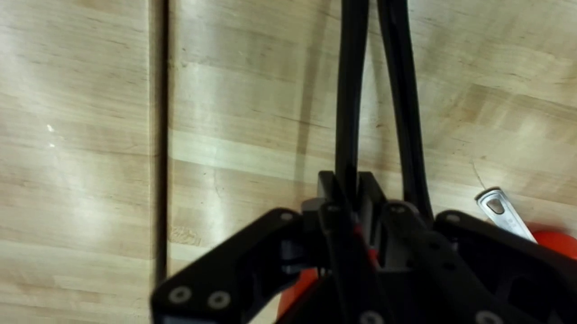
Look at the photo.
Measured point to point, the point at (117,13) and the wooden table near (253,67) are 7.7 cm apart.
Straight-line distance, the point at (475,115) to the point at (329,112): 9.7 cm.
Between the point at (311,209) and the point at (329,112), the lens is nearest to the point at (311,209).
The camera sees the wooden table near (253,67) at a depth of 19.8 cm.
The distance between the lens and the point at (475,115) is 22.0 cm.
